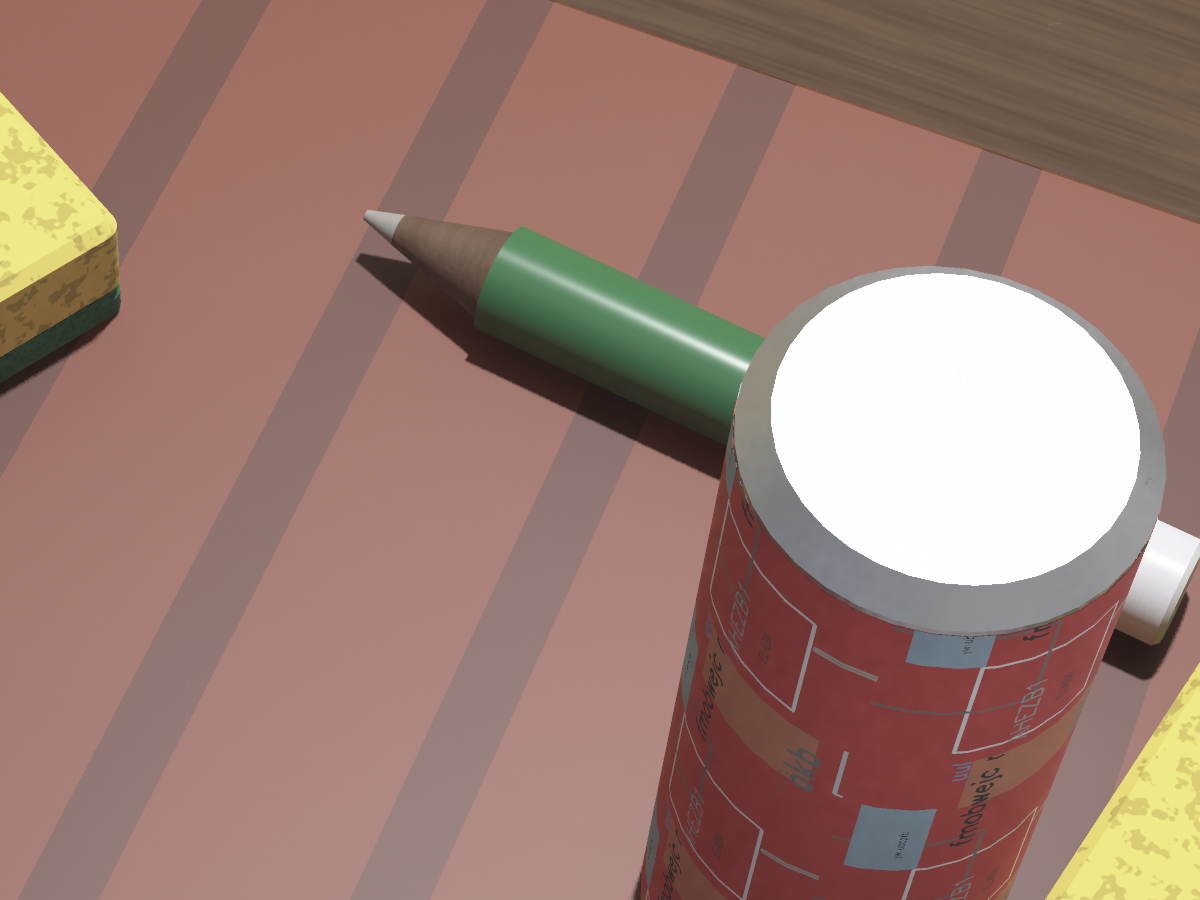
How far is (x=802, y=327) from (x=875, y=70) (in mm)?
1014

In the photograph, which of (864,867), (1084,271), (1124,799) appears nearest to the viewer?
(864,867)

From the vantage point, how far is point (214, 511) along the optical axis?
580mm

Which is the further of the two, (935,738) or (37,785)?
(37,785)

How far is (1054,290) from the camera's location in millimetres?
618

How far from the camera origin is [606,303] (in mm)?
586

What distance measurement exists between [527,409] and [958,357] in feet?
0.53

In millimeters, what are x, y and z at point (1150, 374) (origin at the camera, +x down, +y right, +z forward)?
(-13, 92, 610)

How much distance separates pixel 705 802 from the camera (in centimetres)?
49.2

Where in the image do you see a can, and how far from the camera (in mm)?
(902,593), 427 mm

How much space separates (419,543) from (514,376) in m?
0.04

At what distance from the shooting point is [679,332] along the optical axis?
584mm

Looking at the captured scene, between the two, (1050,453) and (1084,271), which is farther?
(1084,271)

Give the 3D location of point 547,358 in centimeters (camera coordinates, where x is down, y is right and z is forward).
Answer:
(-1.5, -0.9, 59.3)

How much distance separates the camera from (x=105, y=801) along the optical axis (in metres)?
0.55

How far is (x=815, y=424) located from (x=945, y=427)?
0.02m

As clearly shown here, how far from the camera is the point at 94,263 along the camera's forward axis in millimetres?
583

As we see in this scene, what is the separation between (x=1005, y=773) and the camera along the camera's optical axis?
0.46 m
